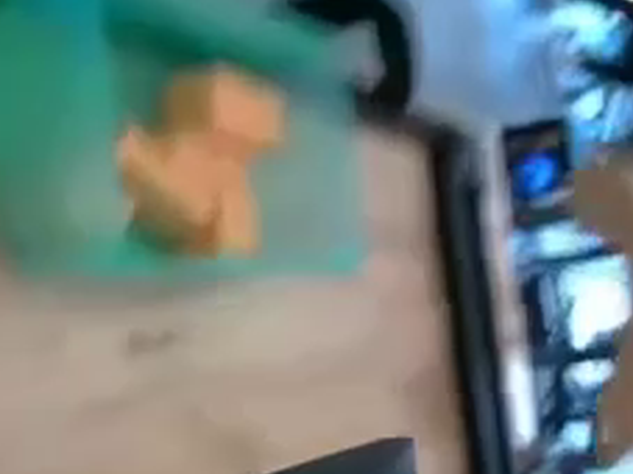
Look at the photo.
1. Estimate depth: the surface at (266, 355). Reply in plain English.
Looking through the camera, the surface at (266, 355) is about 51.7 centimetres away.
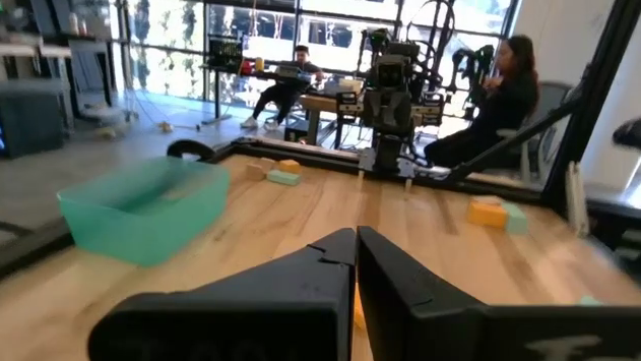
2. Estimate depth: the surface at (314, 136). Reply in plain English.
Looking through the camera, the surface at (314, 136) is about 216.0 centimetres away.
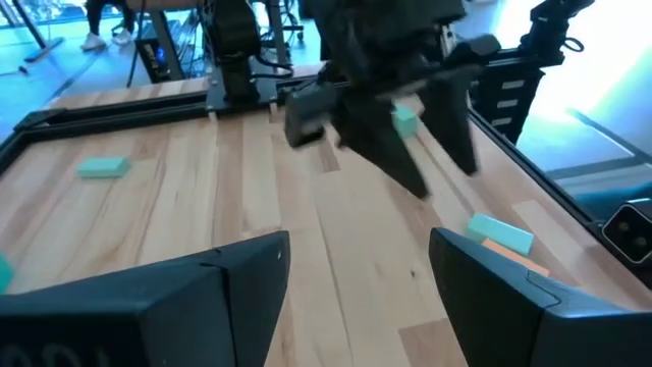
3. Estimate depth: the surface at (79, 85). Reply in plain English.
Looking through the camera, the surface at (79, 85) is about 281.6 centimetres away.
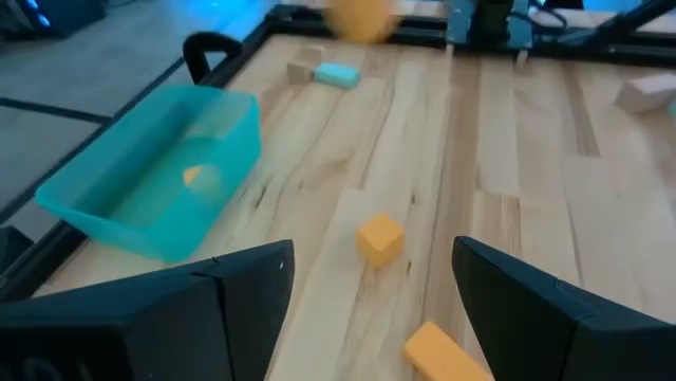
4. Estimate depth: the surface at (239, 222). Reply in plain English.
Looking through the camera, the surface at (239, 222) is about 33.9 centimetres away.
